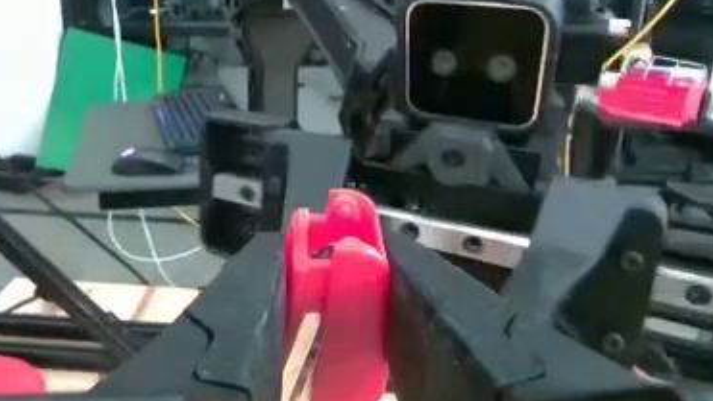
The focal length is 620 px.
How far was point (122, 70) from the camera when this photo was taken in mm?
3436

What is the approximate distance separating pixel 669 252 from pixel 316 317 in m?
0.140

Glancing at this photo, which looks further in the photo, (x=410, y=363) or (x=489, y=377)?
(x=410, y=363)

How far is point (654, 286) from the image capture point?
193mm

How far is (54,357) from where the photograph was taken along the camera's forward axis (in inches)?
25.62

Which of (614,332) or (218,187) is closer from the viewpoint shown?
(614,332)

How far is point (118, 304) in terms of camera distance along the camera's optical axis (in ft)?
2.547

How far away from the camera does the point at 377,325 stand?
9.7cm

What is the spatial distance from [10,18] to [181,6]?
101.0cm

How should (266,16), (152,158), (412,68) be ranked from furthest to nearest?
(152,158) → (266,16) → (412,68)

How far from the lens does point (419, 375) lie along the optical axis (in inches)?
3.36

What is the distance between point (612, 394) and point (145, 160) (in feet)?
3.534

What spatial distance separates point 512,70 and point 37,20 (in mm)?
3908

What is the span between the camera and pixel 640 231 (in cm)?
17.5

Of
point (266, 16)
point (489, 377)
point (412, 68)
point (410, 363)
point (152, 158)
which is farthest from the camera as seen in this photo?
point (152, 158)

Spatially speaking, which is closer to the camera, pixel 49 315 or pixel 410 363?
pixel 410 363

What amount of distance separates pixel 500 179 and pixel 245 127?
8.9 centimetres

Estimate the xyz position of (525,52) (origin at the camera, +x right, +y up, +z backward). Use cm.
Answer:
(5.2, 4.6, -19.8)

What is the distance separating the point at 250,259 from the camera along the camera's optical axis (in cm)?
9.2

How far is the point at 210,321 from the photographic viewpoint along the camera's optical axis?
72 mm

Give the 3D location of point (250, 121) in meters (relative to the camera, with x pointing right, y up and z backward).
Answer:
(-0.038, 0.028, -0.219)

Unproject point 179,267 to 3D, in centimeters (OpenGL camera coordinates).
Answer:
(-76.0, -28.7, -261.5)

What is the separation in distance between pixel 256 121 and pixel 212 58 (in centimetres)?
373.7
